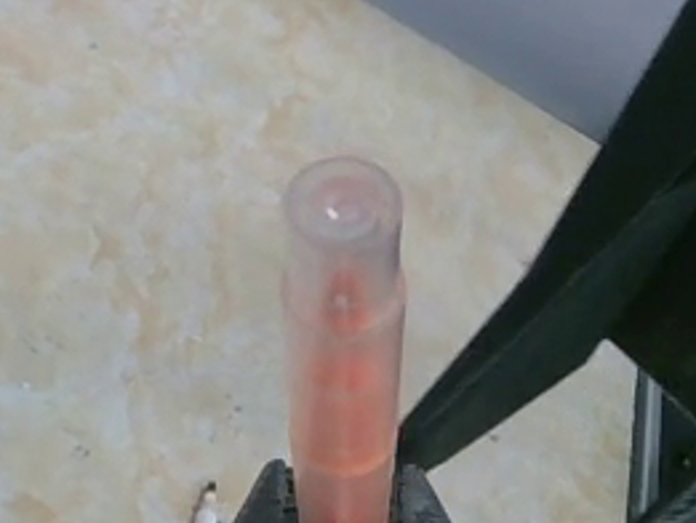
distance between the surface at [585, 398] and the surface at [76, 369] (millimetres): 285
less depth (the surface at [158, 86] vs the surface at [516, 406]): surface at [516, 406]
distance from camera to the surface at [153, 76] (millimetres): 569
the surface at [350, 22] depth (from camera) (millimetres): 680
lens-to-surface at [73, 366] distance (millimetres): 443
